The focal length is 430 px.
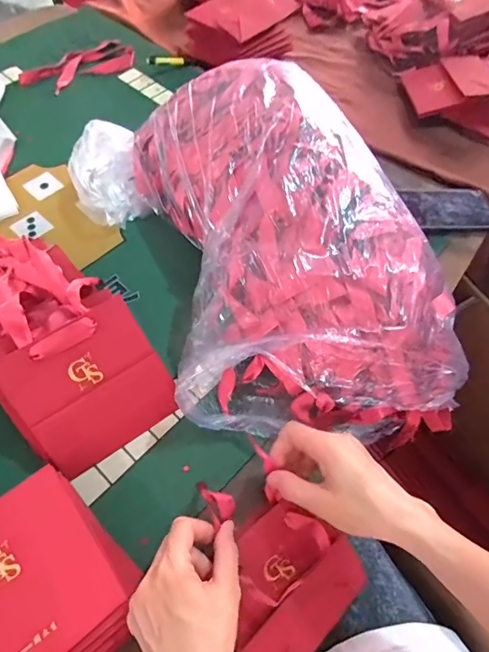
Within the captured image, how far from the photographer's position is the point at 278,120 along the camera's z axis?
48.6cm

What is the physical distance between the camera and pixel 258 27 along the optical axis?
0.781 meters

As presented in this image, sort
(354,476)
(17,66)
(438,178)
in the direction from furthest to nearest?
(17,66), (438,178), (354,476)

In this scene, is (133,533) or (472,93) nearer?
(133,533)

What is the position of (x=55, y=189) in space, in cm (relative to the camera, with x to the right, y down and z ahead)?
(-27.8, -20.0, 63.6)

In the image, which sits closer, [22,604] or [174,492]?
[22,604]

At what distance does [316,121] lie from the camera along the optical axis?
49.3 centimetres

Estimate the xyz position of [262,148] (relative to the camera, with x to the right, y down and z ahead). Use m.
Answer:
(0.020, -0.199, 0.484)

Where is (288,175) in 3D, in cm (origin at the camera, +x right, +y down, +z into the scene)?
(4.7, -16.2, 46.4)

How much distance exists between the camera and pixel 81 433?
0.433 metres

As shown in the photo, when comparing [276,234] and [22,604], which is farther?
[276,234]

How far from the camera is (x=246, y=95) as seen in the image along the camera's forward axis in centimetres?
51.2

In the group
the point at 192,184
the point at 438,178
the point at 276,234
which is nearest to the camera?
the point at 276,234

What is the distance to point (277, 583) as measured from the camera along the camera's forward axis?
39.8cm

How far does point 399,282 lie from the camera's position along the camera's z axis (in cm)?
42.8

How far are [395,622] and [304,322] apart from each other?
1.073 ft

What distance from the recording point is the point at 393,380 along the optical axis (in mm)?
440

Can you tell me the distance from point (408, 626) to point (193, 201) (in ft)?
1.701

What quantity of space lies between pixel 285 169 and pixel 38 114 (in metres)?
0.479

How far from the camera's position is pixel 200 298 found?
45.9 centimetres

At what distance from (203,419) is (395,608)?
288 mm

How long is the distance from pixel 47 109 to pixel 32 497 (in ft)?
2.044

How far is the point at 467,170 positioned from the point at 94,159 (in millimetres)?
554
